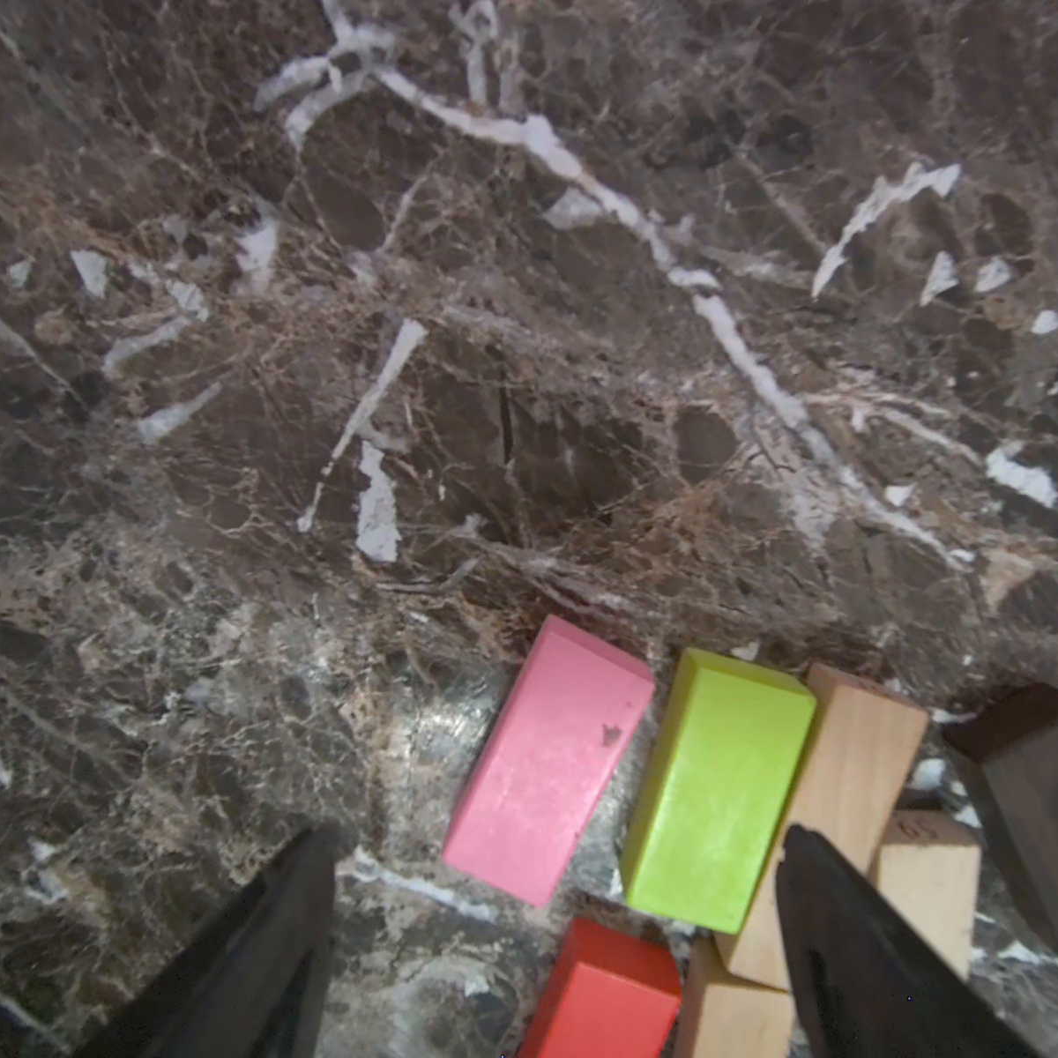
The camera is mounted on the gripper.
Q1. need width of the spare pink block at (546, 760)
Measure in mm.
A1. approximately 30mm

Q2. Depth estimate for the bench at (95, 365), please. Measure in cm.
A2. approximately 14.2cm

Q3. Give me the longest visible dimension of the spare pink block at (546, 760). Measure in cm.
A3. approximately 6.2cm

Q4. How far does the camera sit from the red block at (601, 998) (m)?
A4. approximately 0.148m

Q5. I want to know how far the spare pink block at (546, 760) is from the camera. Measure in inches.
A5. approximately 5.5in

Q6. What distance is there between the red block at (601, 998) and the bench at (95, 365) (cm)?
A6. approximately 19.1cm

